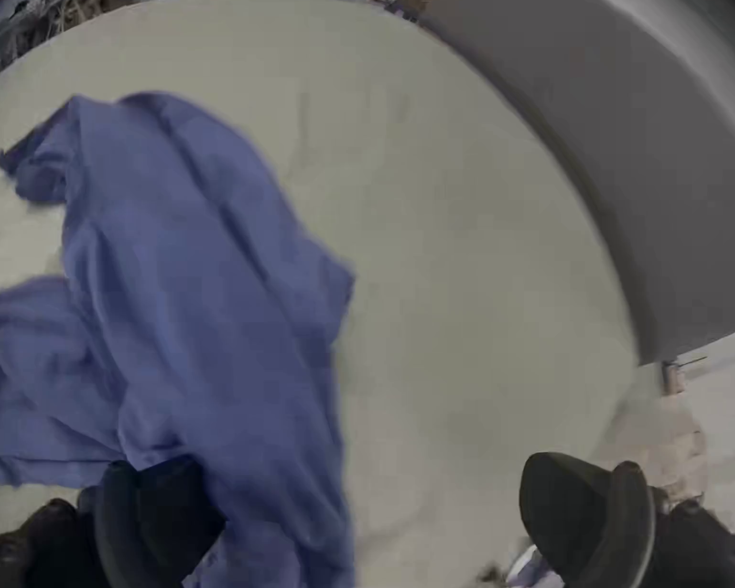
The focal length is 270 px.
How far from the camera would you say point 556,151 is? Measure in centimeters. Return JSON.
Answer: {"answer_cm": 53.3}
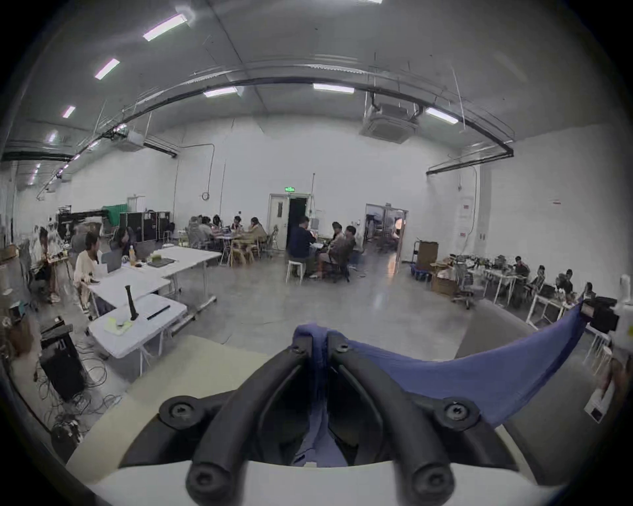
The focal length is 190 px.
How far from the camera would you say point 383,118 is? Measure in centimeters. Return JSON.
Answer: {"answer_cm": 258.3}
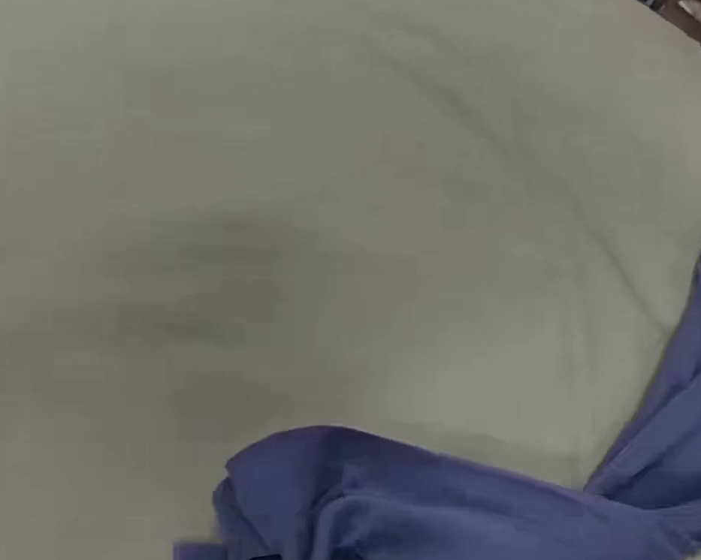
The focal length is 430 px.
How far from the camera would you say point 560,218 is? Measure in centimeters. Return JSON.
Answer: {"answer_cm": 25.1}
